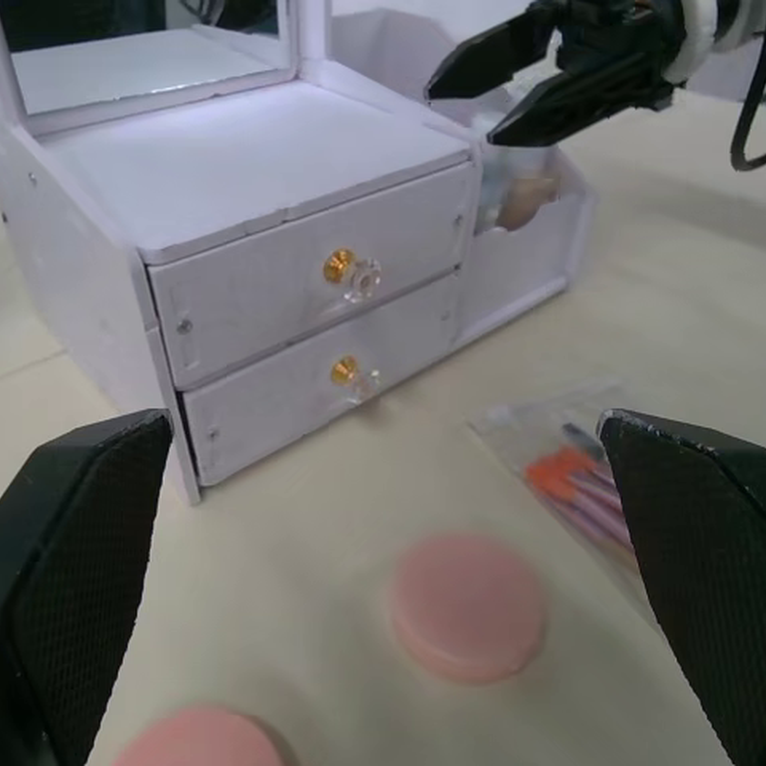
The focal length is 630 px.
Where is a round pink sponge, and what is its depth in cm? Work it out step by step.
Location: (465, 599)
Opposite edges: (391, 609), (544, 609)
Apparent size = 544 - 391 = 153 px
Real size ≈ 5.4 cm
Depth = focal length · real size / apparent size = 630 · 5.4 / 153 = 22.2 cm
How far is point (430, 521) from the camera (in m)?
0.267
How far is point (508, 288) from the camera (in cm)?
35.4
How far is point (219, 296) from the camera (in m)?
0.223
